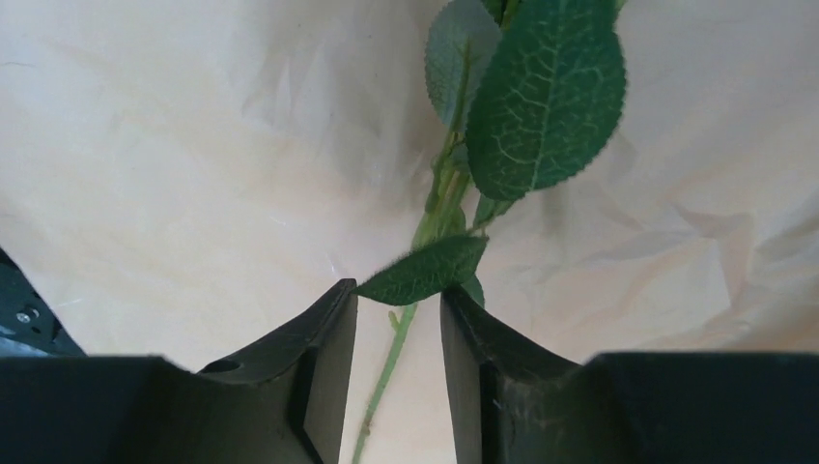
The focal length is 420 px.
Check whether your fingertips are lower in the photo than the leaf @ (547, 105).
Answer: yes
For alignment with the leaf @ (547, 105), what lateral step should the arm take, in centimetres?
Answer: 3.5 cm to the right
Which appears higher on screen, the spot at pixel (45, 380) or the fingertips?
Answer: the fingertips
